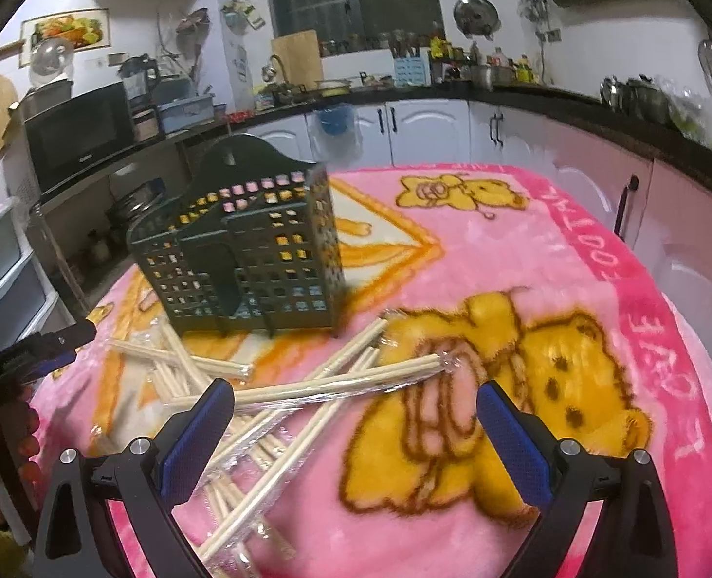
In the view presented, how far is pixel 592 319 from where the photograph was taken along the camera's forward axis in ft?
0.641

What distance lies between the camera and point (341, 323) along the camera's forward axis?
0.813 feet

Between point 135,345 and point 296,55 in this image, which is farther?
point 296,55

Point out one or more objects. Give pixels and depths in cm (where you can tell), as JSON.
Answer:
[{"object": "microwave", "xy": [81, 127]}, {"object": "pink fleece blanket", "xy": [602, 283], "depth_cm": 21.7}, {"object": "dark green perforated utensil holder", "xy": [242, 253], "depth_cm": 20.4}]

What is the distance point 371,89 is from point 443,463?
1.736m

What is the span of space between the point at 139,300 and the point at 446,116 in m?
1.454

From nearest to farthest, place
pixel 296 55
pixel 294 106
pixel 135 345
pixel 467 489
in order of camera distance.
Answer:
1. pixel 467 489
2. pixel 135 345
3. pixel 294 106
4. pixel 296 55

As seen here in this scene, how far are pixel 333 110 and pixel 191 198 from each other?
124.0cm

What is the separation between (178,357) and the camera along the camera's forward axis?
0.221 metres

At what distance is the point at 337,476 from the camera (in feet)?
0.480

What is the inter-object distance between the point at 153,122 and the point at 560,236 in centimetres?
134.2

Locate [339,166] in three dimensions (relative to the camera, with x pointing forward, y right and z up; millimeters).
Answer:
(1492, -87, 648)

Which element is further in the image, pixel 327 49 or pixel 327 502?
pixel 327 49

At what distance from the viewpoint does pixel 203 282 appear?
0.741 feet

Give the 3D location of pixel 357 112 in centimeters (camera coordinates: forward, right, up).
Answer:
(129.6, 1.0, 87.9)

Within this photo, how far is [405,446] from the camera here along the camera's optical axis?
0.510 ft

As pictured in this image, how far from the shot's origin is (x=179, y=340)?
239 mm

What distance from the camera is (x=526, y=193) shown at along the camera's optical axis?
426 millimetres
